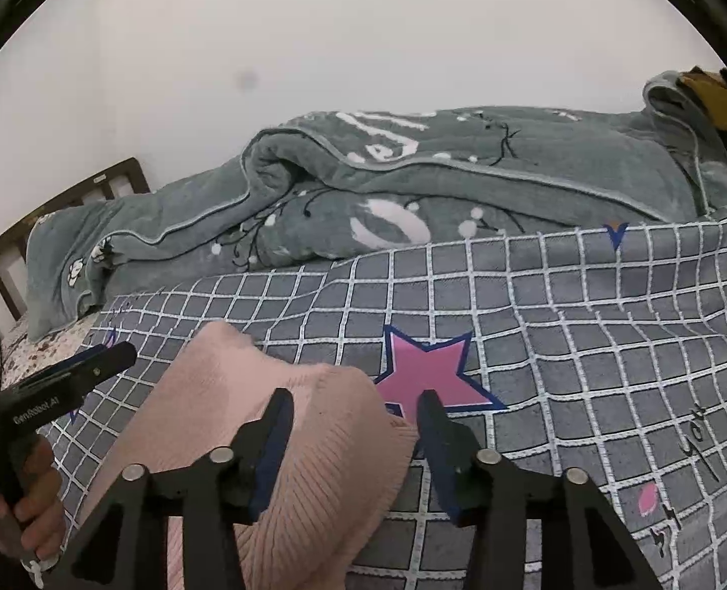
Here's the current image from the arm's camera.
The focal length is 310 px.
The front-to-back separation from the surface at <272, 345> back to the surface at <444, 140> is 3 inches.
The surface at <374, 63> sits 23 inches from the camera.
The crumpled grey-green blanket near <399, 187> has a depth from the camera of 14 inches.
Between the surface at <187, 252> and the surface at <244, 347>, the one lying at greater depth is the surface at <187, 252>.
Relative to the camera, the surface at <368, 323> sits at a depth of 12 inches.
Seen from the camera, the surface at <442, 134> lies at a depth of 16 inches.
